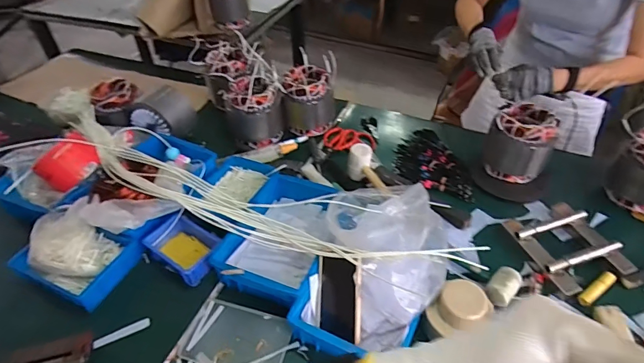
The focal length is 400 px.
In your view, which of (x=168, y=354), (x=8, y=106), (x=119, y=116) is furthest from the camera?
(x=8, y=106)

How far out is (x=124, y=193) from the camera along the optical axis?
89.5cm

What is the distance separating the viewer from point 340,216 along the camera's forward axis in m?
0.83

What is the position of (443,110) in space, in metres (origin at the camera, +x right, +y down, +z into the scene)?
(0.515, -0.299, 1.711)

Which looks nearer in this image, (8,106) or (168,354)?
(168,354)

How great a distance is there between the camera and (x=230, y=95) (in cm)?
106.8

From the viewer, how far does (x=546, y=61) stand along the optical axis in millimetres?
1137

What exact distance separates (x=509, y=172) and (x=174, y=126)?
3.016ft

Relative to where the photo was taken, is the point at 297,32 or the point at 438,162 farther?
the point at 297,32

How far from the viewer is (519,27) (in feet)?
3.87

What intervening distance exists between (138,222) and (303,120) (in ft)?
1.87

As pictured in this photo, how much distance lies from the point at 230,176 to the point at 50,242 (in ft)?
1.32

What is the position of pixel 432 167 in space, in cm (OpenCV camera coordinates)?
(29.8, -3.7, 109.2)

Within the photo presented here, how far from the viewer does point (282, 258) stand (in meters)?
0.85

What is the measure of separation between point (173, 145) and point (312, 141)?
382 millimetres

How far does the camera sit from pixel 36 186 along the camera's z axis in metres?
0.98

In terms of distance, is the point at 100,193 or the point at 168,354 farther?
the point at 100,193

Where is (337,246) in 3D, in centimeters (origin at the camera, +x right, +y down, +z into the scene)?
(2.8, 11.9, 74.7)

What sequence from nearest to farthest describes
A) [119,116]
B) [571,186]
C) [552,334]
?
[552,334] < [571,186] < [119,116]

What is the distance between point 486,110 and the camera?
1.35 meters

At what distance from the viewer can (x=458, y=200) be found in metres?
1.00

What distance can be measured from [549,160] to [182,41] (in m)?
1.42

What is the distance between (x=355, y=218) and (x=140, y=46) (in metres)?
2.27
